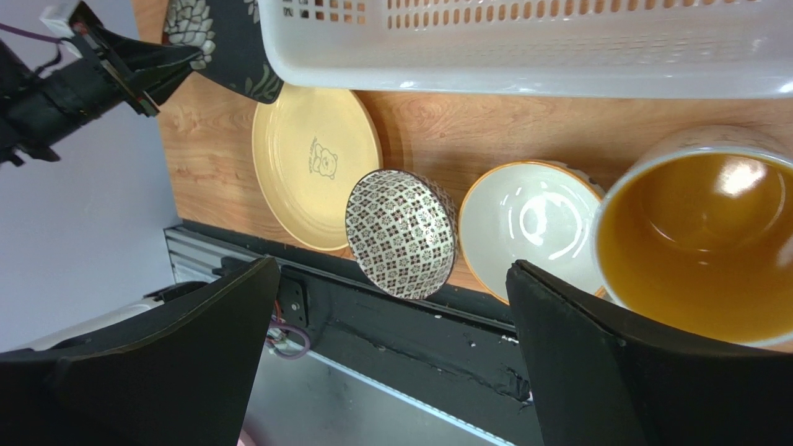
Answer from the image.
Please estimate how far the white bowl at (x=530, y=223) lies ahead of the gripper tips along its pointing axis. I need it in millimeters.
~114 millimeters.
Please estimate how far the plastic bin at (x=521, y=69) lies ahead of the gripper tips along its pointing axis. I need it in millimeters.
~107 millimeters.
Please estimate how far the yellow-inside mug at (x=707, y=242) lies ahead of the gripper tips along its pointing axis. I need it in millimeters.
~69 millimeters.
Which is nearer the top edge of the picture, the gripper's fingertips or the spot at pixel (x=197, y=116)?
The spot at pixel (x=197, y=116).
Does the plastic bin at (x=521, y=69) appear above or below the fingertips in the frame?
Above.
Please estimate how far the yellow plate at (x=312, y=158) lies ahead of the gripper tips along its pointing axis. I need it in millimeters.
~273 millimeters.
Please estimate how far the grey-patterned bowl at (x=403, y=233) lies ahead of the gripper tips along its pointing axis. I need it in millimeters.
~121 millimeters.
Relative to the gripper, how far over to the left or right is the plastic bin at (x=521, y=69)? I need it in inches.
Right by 2.6 inches.
